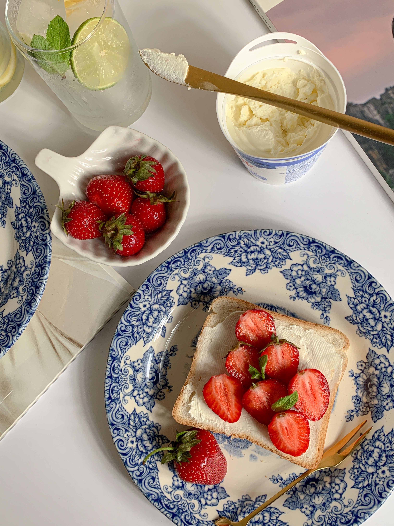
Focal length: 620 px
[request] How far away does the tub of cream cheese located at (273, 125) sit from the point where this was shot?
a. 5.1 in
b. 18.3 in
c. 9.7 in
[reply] b. 18.3 in
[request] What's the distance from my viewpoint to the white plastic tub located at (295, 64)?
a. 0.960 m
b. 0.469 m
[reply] b. 0.469 m
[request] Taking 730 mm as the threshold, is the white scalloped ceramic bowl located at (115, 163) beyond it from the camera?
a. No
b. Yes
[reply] a. No
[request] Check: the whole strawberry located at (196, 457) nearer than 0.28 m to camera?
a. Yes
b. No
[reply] b. No
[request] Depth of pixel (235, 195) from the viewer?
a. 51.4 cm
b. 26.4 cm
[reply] a. 51.4 cm
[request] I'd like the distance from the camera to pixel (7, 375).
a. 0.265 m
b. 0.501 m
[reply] b. 0.501 m
